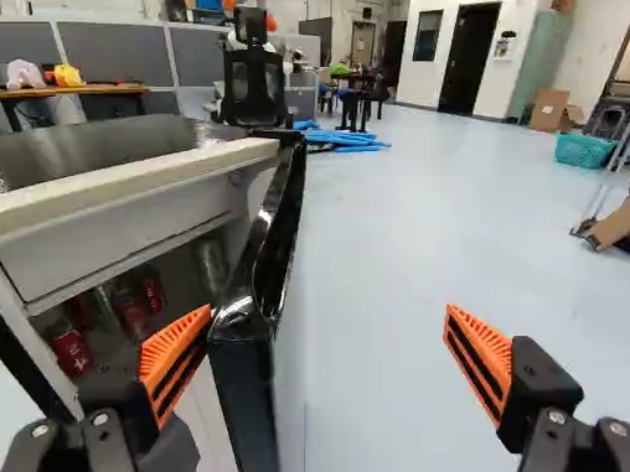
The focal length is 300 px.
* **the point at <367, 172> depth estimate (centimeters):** 292.7
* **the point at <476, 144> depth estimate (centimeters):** 419.6
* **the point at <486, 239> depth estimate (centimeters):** 185.0
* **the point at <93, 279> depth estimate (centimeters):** 42.3
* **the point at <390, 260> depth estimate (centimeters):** 158.8
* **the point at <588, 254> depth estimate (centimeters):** 173.9
